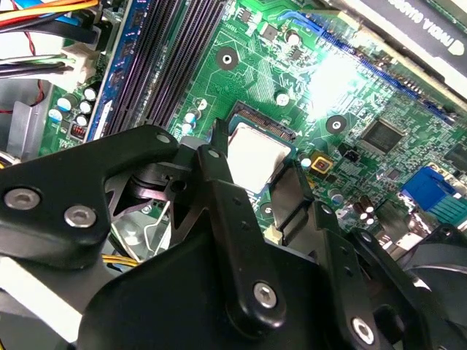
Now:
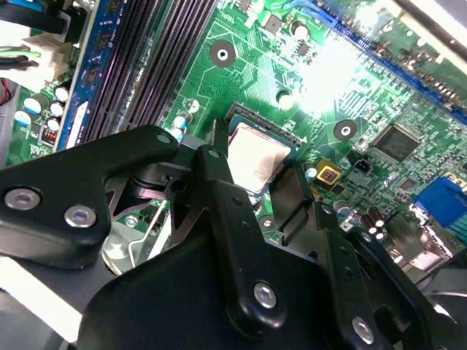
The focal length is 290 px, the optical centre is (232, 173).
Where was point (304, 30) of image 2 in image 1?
[296, 38]
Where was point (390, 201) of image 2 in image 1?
[380, 190]
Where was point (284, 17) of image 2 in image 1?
[279, 27]
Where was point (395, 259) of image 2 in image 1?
[386, 245]
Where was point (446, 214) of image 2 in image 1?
[428, 199]
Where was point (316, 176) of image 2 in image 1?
[310, 166]
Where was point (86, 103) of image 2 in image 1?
[111, 101]
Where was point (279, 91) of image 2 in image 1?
[277, 90]
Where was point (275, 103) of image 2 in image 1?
[273, 101]
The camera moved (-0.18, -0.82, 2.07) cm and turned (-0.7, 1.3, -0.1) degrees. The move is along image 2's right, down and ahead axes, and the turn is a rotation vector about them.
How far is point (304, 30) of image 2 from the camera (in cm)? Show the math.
Match in image 1: (296, 38)
Lens distortion: small
Without the rotation = (296, 38) rotated by (0.7, -1.3, 0.1) degrees = (290, 34)
Shift in x = 290 - 304 = -14 px
Pixels from centre = 290 - 232 = 58 px
Depth = (focal length * move right - pixels from centre * move ahead) / shift = (290 * (-0.18) - 58 * 2.07) / (-14) = (-52.2 - 120.06) / (-14) = -172.26 / (-14) = 12.3 cm
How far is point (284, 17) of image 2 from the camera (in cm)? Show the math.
Match in image 1: (279, 27)
Lens distortion: small
Without the rotation = (279, 27) rotated by (0.7, -1.3, 0.1) degrees = (273, 23)
Shift in x = 273 - 284 = -11 px
Pixels from centre = 273 - 232 = 41 px
Depth = (focal length * move right - pixels from centre * move ahead) / shift = (290 * (-0.18) - 41 * 2.07) / (-11) = (-52.2 - 84.87) / (-11) = -137.07 / (-11) = 12.5 cm
